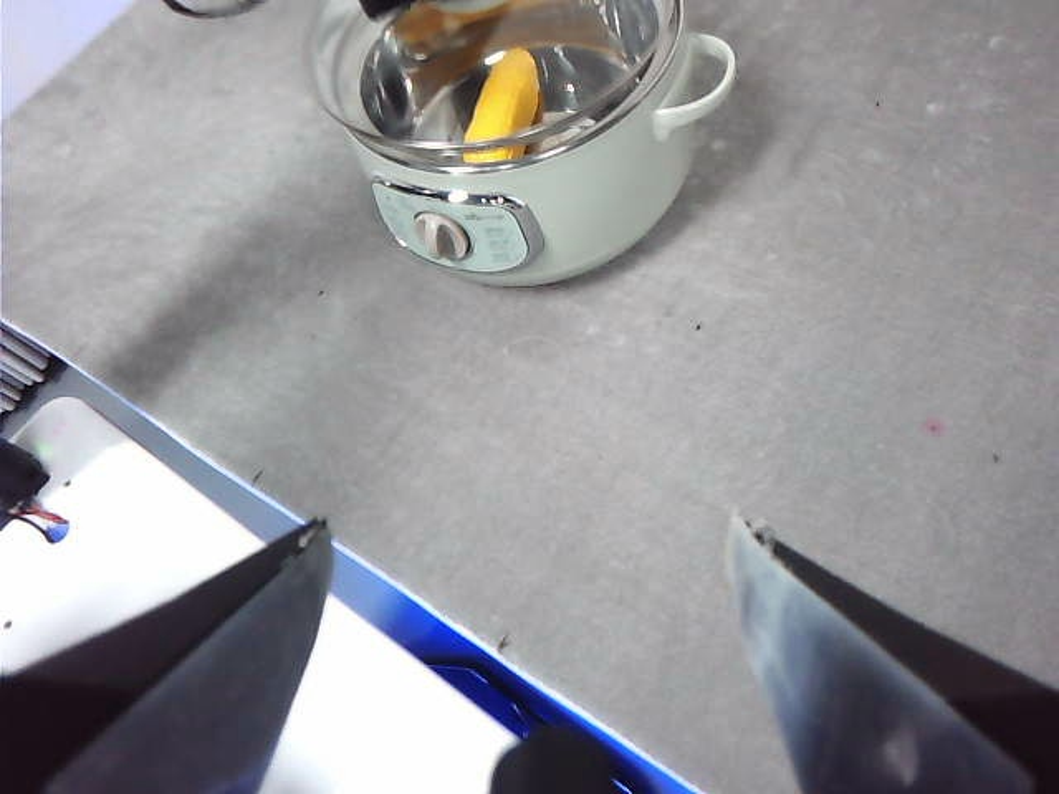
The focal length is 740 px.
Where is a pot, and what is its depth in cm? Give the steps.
Pixel: (535, 202)
Endpoints: (353, 143), (694, 143)
Apparent size = 694 - 353 = 341 px
Real size ≈ 22.5 cm
Distance = focal length × real size / apparent size = 740 × 22.5 / 341 = 48.8 cm
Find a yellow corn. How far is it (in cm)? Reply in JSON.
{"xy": [508, 98], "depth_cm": 53.1}
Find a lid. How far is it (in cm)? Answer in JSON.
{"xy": [450, 83], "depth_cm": 59.1}
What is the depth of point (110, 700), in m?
0.070
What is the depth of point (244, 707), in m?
0.097
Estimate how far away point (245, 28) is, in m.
0.769
